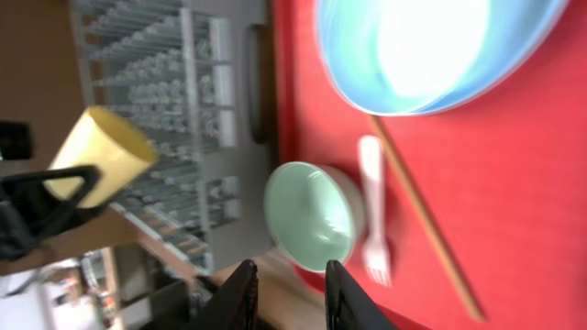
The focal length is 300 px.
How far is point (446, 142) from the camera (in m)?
0.246
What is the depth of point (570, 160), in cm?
19.4
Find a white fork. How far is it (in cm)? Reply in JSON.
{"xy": [376, 251], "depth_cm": 30.3}
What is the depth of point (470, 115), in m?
0.230
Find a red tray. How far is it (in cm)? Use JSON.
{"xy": [493, 154], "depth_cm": 22.4}
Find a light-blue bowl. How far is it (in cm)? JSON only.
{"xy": [518, 22], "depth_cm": 19.0}
